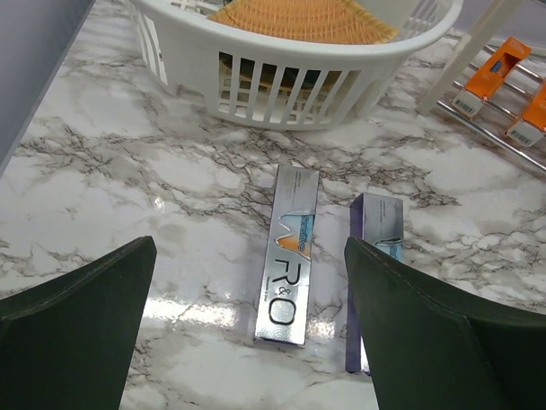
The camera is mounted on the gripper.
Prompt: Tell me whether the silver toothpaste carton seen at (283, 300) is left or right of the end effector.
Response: right

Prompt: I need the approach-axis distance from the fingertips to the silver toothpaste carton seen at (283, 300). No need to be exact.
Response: 6 centimetres

